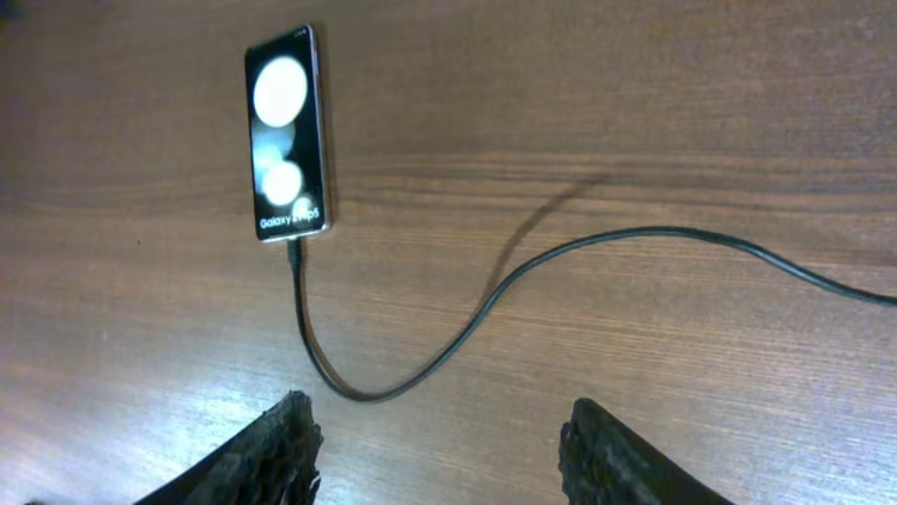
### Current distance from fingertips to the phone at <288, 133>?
32.2cm

